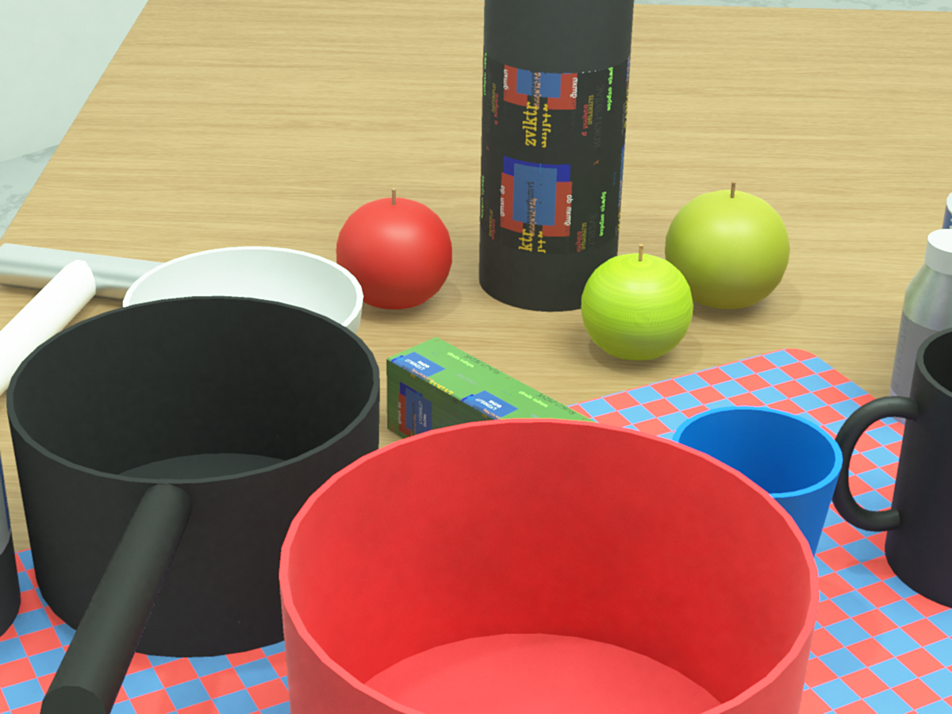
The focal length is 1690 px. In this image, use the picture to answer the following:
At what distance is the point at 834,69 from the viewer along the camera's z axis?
56.65 inches

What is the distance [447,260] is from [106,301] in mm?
214

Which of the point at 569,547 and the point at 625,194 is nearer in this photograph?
the point at 569,547

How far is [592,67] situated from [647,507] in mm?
342

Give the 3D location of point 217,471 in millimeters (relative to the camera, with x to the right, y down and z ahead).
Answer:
(-134, 60, 880)

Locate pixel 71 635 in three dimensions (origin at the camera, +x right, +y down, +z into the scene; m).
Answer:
(-0.184, 0.126, 0.769)

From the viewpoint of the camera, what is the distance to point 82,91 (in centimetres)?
333.1

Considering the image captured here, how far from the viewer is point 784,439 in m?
0.774

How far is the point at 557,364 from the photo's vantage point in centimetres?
99.2

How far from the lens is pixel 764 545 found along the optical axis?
0.676 meters

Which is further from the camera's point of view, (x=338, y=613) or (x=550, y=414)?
(x=550, y=414)

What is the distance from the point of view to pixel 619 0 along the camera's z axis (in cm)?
96.6

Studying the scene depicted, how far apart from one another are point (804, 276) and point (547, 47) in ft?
0.820

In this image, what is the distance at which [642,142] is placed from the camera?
4.234 feet

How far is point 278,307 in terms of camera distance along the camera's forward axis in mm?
848

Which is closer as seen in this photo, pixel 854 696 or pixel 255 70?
pixel 854 696

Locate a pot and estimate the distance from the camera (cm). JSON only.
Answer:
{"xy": [178, 423], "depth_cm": 88.2}

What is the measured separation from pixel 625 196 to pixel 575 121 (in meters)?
0.221
